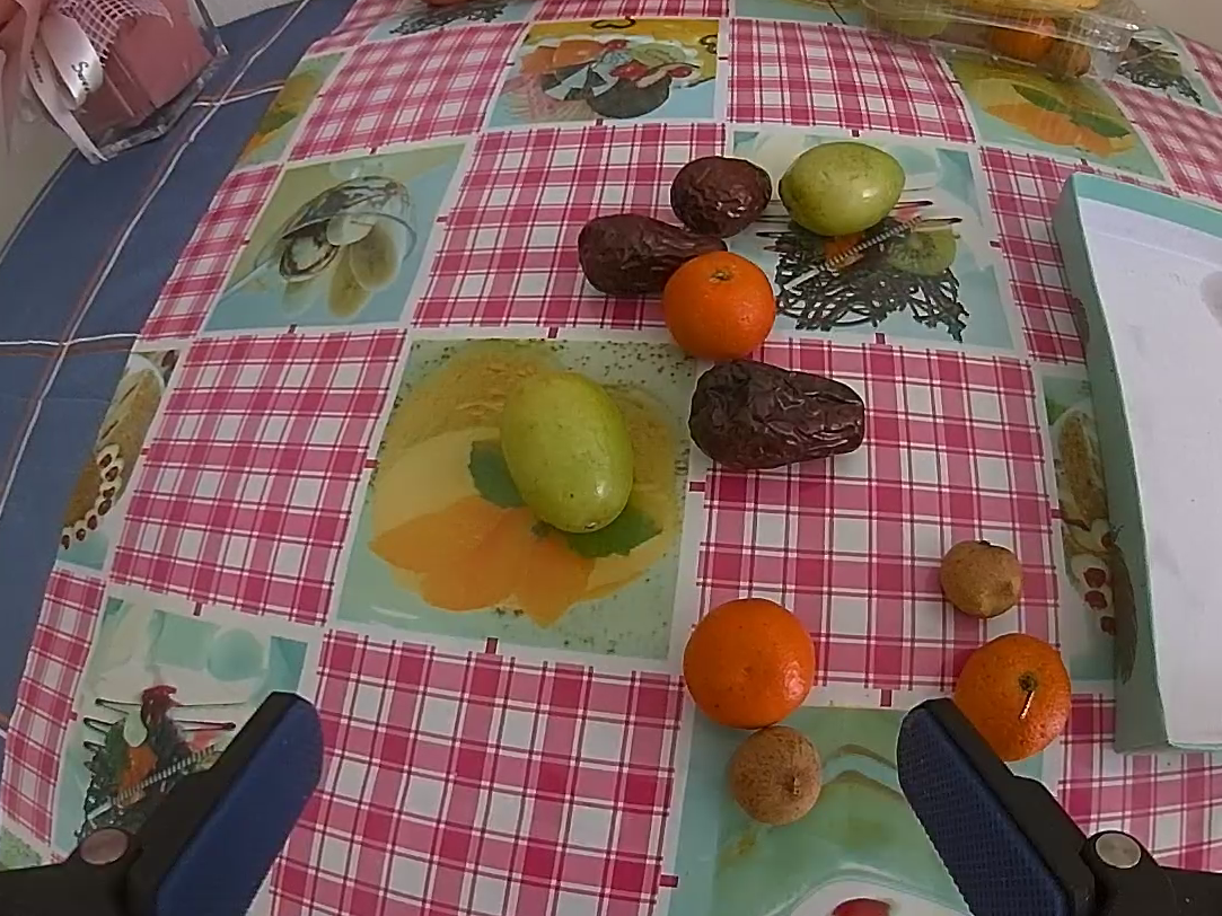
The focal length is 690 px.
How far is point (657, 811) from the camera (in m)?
0.172
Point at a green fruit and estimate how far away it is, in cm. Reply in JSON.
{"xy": [564, 437], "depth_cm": 18.8}
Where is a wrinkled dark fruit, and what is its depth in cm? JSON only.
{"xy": [758, 416], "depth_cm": 18.4}
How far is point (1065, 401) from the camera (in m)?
0.203
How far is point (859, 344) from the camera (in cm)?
22.2
